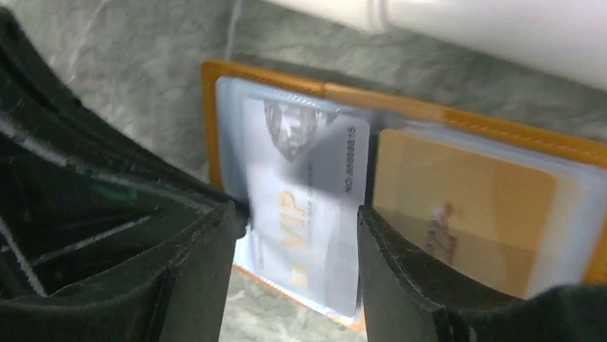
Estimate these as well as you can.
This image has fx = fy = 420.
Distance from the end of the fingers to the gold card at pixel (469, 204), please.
2.3 inches.
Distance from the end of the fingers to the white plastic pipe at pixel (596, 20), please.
4.0 inches.
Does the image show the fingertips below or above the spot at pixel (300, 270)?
Above.
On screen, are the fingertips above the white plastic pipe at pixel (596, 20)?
No.
